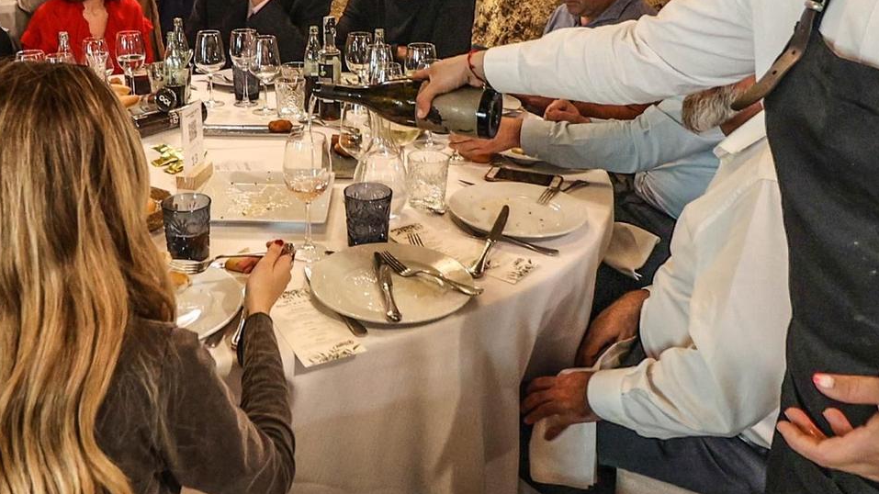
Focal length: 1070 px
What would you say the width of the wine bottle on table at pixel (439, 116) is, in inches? 3.0 in
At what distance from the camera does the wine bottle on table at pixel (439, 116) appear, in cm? 184.9 cm
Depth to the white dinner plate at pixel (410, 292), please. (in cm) 158.1 cm
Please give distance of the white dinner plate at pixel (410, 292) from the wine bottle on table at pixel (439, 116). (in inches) 15.0 in
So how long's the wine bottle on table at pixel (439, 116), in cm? 32.2 cm
